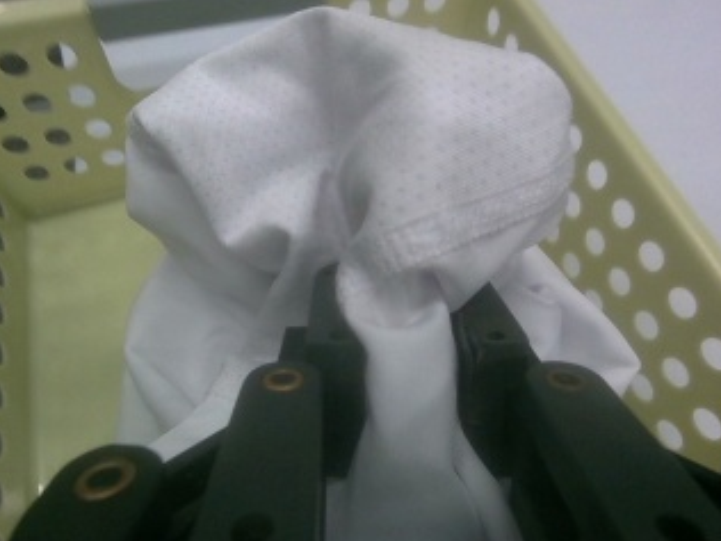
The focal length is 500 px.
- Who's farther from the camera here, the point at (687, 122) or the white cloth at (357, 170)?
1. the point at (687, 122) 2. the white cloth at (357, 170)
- 1. the point at (687, 122)
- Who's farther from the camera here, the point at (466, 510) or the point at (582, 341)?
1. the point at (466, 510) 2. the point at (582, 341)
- 2. the point at (582, 341)
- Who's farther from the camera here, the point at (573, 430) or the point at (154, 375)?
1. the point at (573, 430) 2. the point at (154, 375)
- 2. the point at (154, 375)
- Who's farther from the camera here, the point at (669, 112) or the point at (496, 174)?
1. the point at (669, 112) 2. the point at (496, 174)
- 1. the point at (669, 112)
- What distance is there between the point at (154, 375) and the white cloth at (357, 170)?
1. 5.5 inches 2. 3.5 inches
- 2. 3.5 inches
